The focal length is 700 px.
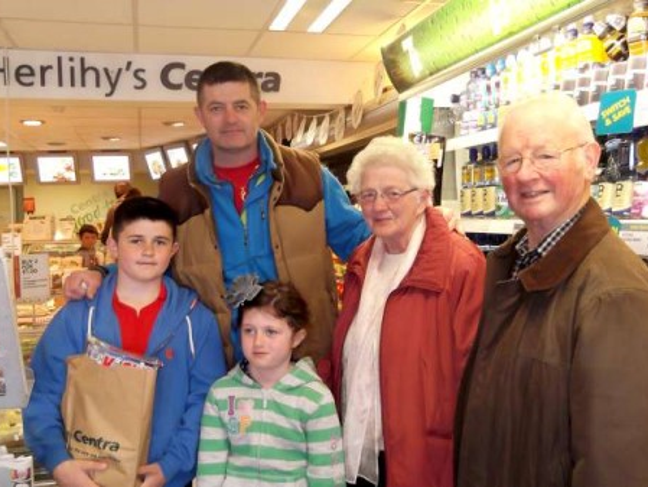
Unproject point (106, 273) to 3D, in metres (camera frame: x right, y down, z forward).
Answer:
(-0.75, 0.10, 2.44)

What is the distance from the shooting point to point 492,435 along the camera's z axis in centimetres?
166

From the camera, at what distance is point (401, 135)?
165 inches

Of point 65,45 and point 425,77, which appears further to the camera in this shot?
point 65,45

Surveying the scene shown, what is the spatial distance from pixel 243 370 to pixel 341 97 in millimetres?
4481

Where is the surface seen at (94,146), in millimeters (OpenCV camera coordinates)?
(-4143, -1747, 12805)

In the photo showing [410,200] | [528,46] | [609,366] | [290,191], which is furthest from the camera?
[528,46]

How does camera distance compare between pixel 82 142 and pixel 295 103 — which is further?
pixel 82 142

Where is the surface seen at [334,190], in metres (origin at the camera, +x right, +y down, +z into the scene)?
(0.04, -0.21, 2.78)

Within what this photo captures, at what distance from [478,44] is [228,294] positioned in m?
1.95

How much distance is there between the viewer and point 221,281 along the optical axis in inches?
99.2

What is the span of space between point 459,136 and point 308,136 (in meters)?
4.33

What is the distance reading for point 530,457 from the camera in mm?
1523

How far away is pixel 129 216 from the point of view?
2.34m

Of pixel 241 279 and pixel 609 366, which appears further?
pixel 241 279

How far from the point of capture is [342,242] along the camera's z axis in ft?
9.22

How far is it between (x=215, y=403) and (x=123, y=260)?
1.84 feet

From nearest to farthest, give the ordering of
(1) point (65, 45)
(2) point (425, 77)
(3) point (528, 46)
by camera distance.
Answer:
(3) point (528, 46) → (2) point (425, 77) → (1) point (65, 45)

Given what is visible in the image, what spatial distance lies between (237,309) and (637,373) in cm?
145

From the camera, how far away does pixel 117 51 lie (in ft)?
19.0

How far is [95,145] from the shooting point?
12615 millimetres

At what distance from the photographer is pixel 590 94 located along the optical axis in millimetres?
2521

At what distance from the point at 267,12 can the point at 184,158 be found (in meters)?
6.47
